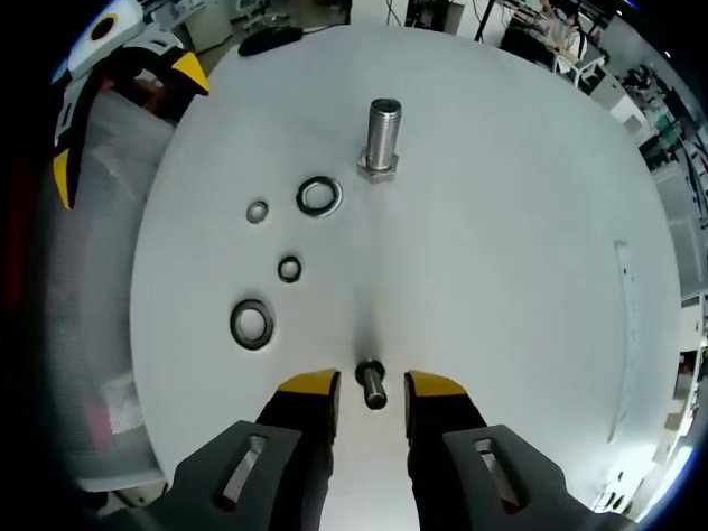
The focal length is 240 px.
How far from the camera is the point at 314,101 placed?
201mm

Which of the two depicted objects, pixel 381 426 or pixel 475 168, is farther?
pixel 475 168

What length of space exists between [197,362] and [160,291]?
73 mm

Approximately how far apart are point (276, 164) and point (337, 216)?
2.99 inches

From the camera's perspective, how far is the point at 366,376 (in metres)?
0.126

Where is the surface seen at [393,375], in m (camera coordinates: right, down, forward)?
(0.026, 0.072, 0.143)

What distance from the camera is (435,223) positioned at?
0.167 meters

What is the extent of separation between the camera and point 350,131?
189 millimetres

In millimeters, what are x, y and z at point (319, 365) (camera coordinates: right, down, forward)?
(-23, 66, 145)

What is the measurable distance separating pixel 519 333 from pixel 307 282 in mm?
164

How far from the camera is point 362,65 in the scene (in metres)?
0.219

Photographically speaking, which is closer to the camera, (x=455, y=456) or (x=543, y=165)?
(x=455, y=456)

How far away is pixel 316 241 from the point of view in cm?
16.5

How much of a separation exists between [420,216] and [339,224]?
0.059 meters

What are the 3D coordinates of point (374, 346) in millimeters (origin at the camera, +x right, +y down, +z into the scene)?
(13, 53, 148)

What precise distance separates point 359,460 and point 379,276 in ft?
0.448

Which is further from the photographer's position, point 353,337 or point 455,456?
point 353,337

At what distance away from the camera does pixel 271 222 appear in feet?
0.555

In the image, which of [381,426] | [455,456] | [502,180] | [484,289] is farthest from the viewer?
[502,180]

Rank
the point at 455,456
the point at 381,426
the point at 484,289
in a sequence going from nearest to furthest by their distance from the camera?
1. the point at 455,456
2. the point at 381,426
3. the point at 484,289

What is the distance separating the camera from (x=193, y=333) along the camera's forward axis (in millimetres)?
150

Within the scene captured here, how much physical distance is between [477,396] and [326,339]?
0.117 m

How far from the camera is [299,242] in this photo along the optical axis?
0.165 metres
